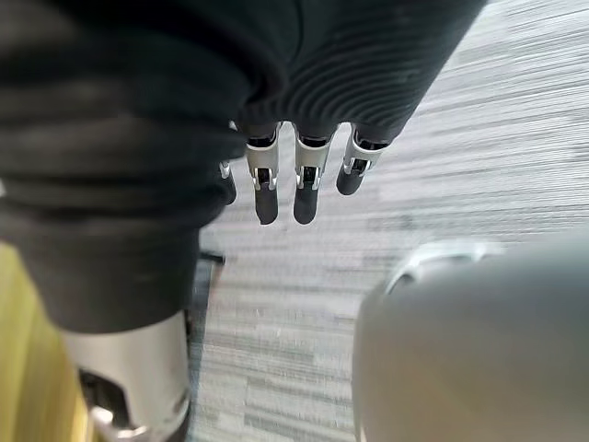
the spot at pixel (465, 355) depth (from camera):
13.4 cm.
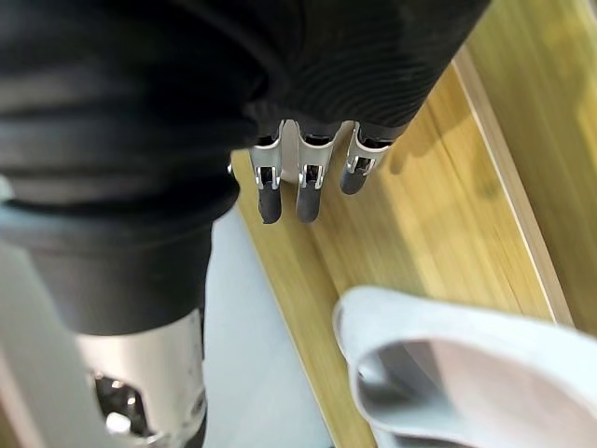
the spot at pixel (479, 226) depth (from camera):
15.5 cm.
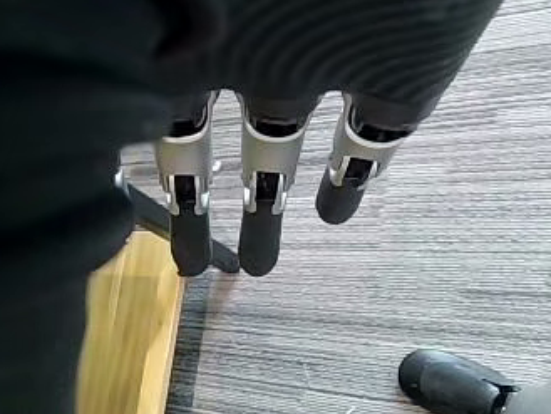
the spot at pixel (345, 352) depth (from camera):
58.0 cm.
